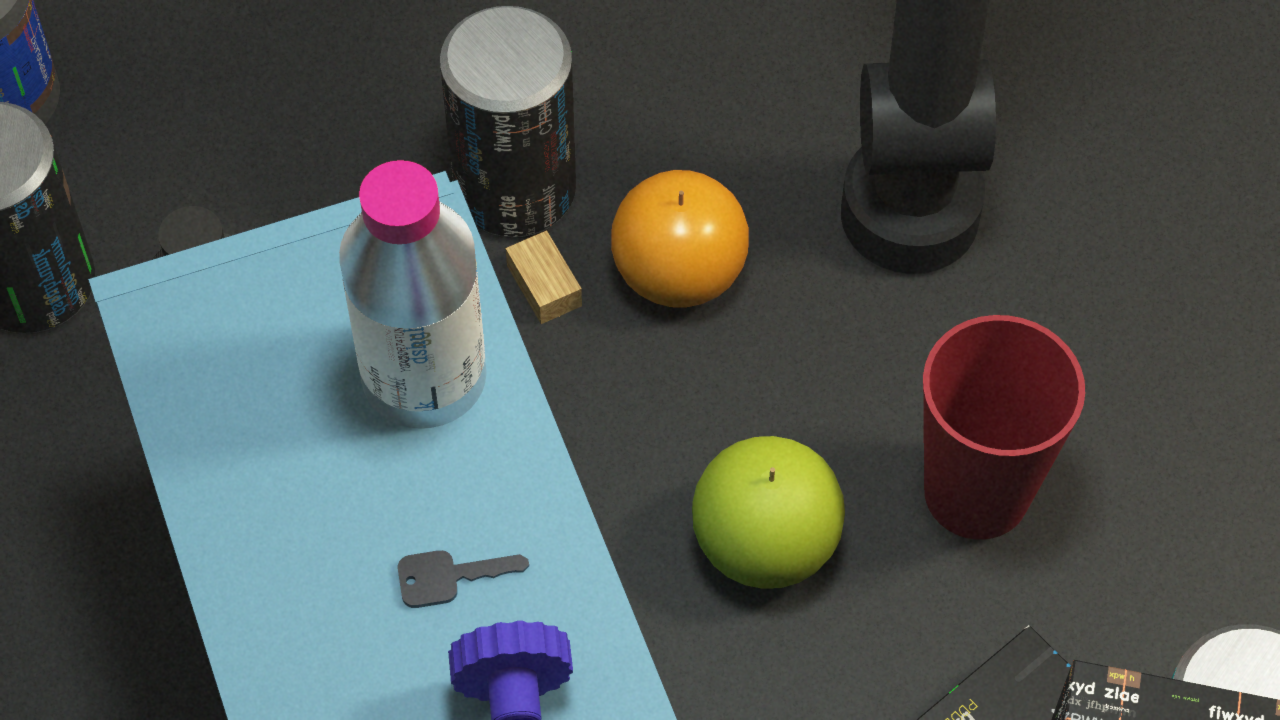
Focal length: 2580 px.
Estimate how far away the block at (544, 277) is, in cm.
138.4
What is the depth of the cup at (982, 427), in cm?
127.3
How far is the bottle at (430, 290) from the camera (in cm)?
101.6
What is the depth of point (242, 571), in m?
1.058
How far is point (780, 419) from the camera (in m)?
1.324
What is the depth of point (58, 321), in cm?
134.3
